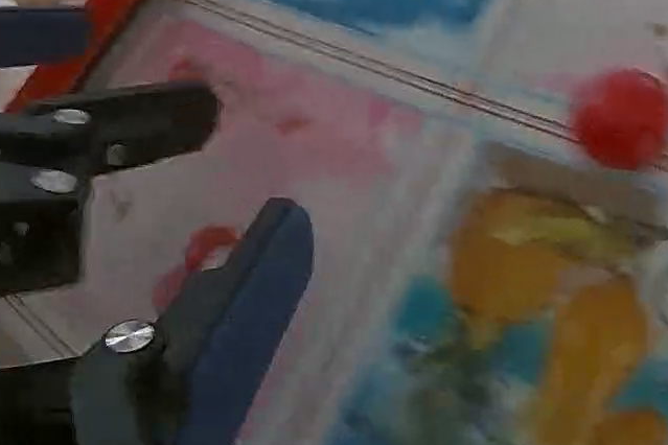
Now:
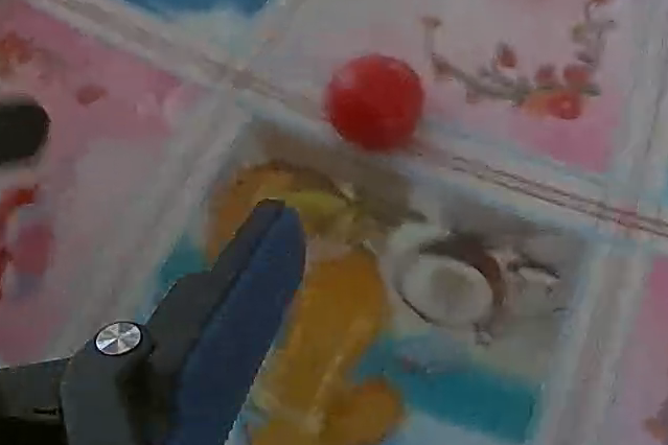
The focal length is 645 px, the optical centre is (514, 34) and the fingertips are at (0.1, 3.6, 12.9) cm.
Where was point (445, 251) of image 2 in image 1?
out of view
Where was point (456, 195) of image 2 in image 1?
out of view
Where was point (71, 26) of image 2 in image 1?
[256, 48]
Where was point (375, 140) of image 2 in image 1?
[625, 158]
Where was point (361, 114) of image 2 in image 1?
[610, 131]
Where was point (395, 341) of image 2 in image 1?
[658, 365]
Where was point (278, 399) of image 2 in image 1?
[537, 437]
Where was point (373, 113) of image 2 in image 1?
[623, 129]
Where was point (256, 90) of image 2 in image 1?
[485, 110]
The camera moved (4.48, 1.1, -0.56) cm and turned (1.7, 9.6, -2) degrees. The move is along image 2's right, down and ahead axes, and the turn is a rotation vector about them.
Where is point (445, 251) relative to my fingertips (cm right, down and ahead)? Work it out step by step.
Same point in image 1: out of view, so can't triangulate
Estimated depth ≈ 18.9 cm
Right of the camera ≈ -2.1 cm
Down from the camera ≈ 6.7 cm
From the fingertips = (right, down, depth) - fingertips = (-2.1, 6.7, 18.9) - (0.1, 3.6, 12.9) = (-2.2, 3.1, 6.0) cm
Would the fingertips close on that exact spot? no
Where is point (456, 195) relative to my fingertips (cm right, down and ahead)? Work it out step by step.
Same point in image 1: out of view, so can't triangulate
Estimated depth ≈ 20.1 cm
Right of the camera ≈ -1.8 cm
Down from the camera ≈ 5.2 cm
From the fingertips = (right, down, depth) - fingertips = (-1.8, 5.2, 20.1) - (0.1, 3.6, 12.9) = (-1.9, 1.6, 7.2) cm
Would the fingertips close on that exact spot? no
